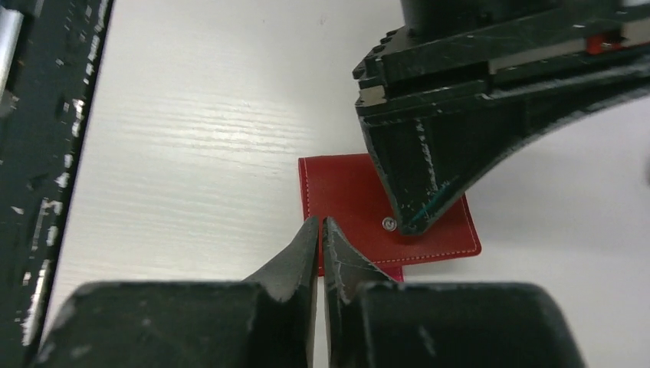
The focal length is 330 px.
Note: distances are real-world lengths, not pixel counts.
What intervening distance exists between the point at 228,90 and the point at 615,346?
32.8cm

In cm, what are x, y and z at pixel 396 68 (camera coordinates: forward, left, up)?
(11.6, -2.6, 4.1)

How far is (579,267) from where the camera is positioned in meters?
0.242

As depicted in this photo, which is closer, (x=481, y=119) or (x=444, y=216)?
(x=481, y=119)

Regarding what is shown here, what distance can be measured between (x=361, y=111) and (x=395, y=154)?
2.8 cm

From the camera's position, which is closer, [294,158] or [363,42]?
[294,158]

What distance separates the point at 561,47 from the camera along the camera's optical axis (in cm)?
10.3

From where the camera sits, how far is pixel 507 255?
0.235 meters

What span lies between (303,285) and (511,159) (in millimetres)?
230

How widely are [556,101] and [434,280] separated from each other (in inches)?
5.72

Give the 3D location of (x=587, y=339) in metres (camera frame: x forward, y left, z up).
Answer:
(0.234, -0.188, -0.110)

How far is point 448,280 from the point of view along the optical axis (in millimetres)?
227

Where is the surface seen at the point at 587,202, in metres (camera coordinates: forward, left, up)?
(0.251, -0.202, -0.013)

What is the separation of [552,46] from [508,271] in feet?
0.583

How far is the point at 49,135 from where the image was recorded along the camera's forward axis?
205 mm

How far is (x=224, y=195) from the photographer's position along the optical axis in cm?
21.5

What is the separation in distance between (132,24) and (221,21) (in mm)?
59

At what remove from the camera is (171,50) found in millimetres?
225

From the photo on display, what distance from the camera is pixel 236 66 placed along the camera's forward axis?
0.753 feet

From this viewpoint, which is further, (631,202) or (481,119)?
(631,202)

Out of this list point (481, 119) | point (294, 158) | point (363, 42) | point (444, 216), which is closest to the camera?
point (481, 119)

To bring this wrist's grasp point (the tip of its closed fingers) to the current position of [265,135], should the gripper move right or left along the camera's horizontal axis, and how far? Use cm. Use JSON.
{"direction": "left", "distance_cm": 3.8}

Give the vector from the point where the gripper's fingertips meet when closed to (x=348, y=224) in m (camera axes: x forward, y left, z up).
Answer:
(0.045, -0.016, -0.006)

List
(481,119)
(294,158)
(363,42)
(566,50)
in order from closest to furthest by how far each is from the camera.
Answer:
(566,50) → (481,119) → (294,158) → (363,42)

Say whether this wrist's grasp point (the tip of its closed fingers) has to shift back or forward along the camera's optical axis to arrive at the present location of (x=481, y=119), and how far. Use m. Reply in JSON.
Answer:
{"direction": "back", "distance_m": 0.020}

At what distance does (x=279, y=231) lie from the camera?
8.51 inches

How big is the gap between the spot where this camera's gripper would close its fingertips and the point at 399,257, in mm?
67
